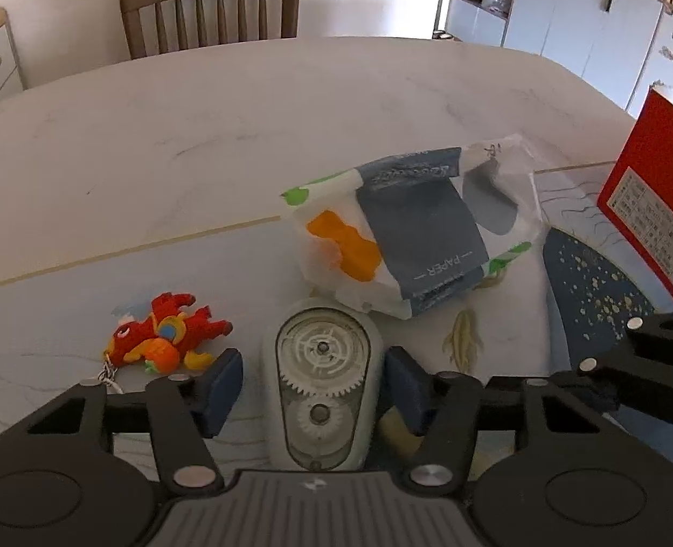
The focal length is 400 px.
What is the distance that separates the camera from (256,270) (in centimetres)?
20.3

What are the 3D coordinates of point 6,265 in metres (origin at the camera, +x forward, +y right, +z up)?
(0.186, -0.201, 0.003)

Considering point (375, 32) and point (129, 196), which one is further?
point (375, 32)

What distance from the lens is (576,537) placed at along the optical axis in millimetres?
40

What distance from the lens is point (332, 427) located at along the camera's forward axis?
0.142m

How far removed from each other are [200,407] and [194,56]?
408 millimetres

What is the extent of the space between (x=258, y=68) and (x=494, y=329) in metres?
0.326

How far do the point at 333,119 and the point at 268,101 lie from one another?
2.42 inches

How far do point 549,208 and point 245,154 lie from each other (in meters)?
0.220

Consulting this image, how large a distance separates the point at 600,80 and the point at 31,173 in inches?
93.50

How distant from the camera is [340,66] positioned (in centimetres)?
37.4

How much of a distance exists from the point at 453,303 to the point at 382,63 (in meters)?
0.307

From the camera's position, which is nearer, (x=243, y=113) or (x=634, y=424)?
(x=634, y=424)

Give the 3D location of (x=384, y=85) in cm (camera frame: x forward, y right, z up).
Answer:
(35.5, 4.8, 17.9)

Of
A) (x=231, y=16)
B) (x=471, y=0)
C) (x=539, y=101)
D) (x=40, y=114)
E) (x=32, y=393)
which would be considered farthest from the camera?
(x=471, y=0)

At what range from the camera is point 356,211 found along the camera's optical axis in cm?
15.7

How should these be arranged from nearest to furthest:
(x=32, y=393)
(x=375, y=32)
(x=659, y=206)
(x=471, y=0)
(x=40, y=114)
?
1. (x=32, y=393)
2. (x=659, y=206)
3. (x=40, y=114)
4. (x=375, y=32)
5. (x=471, y=0)

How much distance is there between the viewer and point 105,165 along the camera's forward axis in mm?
250

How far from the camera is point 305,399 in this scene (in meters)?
0.148

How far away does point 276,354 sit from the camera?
0.522 feet

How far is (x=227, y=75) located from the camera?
1.137ft

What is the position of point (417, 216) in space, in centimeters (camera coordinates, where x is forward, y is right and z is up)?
(16.4, 3.4, 2.3)
